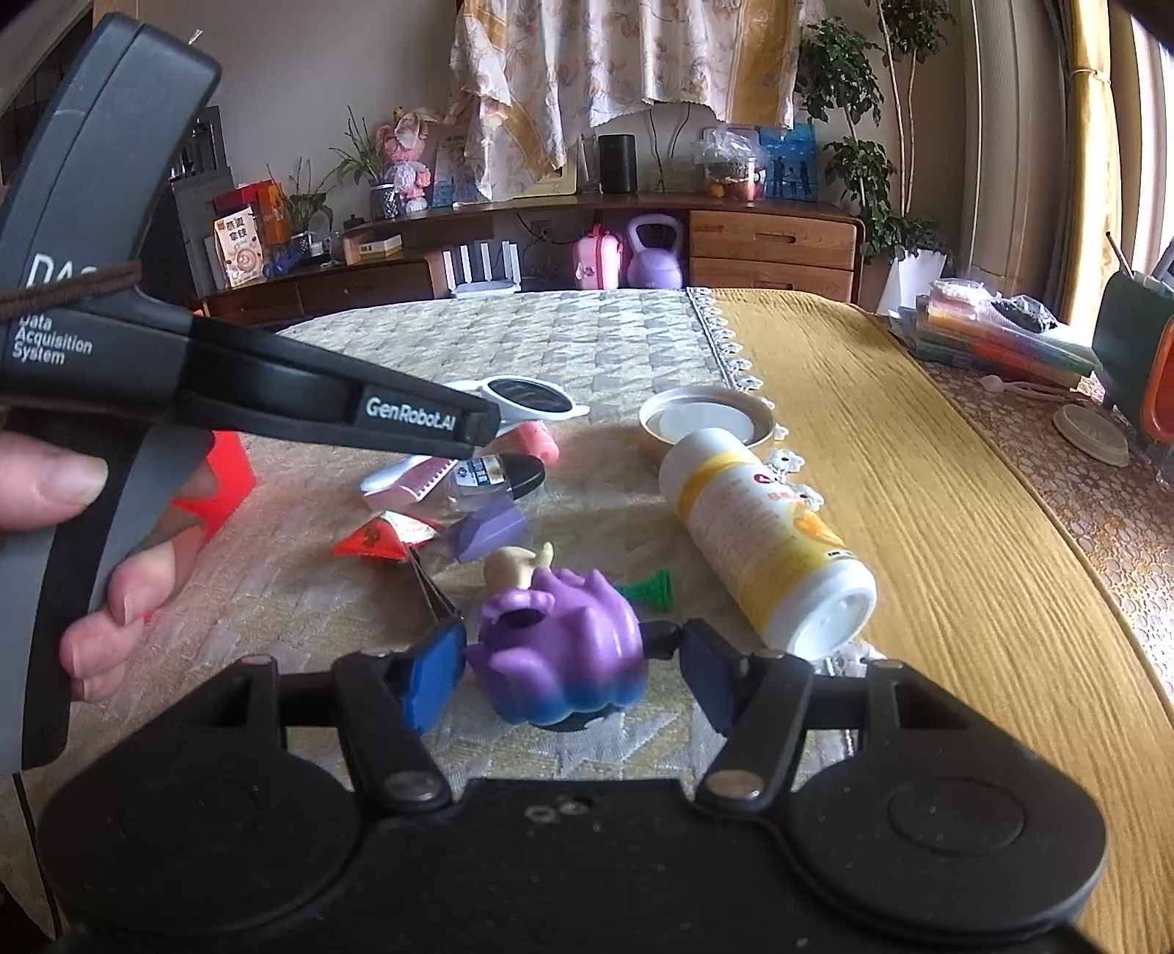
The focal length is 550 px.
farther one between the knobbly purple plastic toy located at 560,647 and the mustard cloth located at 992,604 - the mustard cloth
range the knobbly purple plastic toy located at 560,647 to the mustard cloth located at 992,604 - 8 in
